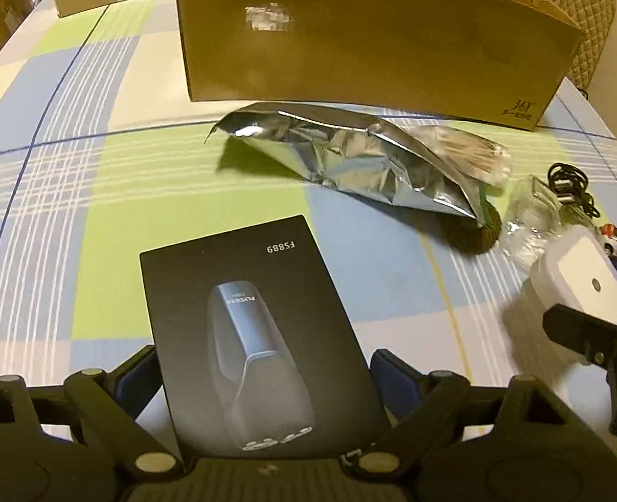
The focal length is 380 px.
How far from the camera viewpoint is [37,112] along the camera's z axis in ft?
0.88

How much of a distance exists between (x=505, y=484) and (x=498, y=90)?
1.072 ft

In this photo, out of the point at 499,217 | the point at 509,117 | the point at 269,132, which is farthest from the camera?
the point at 509,117

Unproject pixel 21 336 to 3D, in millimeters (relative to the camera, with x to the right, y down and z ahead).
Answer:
(-163, 49, 169)

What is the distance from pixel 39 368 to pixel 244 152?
19.4 cm

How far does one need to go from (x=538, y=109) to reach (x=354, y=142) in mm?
231

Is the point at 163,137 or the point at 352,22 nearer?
the point at 352,22

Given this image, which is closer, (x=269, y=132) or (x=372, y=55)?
(x=269, y=132)

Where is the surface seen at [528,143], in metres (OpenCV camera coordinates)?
(0.218, -0.105, 0.319)

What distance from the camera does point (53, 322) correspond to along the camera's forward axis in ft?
0.58

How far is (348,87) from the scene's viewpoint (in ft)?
0.94

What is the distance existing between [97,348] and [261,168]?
15.6 cm

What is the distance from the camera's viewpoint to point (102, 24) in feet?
1.17

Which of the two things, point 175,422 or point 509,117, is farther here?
point 509,117

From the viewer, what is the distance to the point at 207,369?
0.13m

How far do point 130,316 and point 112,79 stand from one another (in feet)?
0.79

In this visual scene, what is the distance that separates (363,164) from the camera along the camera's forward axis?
225 mm

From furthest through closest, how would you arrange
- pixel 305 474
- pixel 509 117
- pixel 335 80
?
pixel 509 117
pixel 335 80
pixel 305 474

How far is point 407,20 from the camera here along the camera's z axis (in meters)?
0.23

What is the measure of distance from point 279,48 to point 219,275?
18.8cm

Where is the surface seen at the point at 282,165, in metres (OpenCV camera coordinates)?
(-0.017, -0.059, 0.259)

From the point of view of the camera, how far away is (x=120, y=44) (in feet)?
1.09

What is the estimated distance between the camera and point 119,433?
6.4cm
